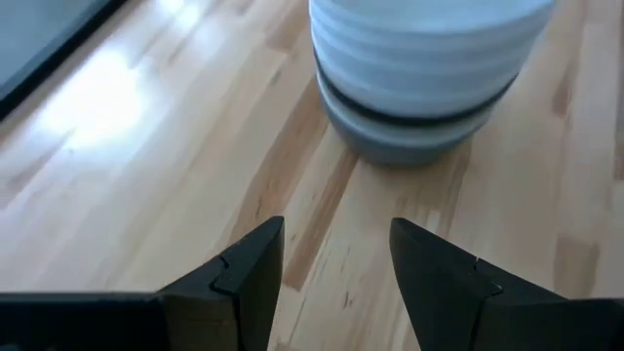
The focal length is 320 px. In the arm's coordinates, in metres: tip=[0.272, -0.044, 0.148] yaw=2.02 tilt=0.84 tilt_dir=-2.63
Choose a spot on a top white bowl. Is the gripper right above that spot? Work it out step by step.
Top white bowl: pixel (436, 18)
Spot straight below the gripper: (343, 297)
Error right in the picture ≈ 0.053 m
Error up in the picture ≈ 0.111 m
Picture right, in the arm's axes = (cos(yaw), sin(yaw)) = (cos(2.02), sin(2.02)) = (-0.434, 0.901)
Picture up, in the arm's axes = (-sin(yaw), cos(yaw)) = (-0.901, -0.434)
Move = error right × picture right + error up × picture up = 0.053 × (-0.434, 0.901) + 0.111 × (-0.901, -0.434) = (-0.123, 0.000) m
Goal = tip + move = (0.272, -0.044) + (-0.123, 0.000) = (0.149, -0.044) m
Length of the move = √((-0.123)² + 0.000²) = 0.123 m
Lined up (within 0.02 m)? 0.123 ≥ 0.02, so no
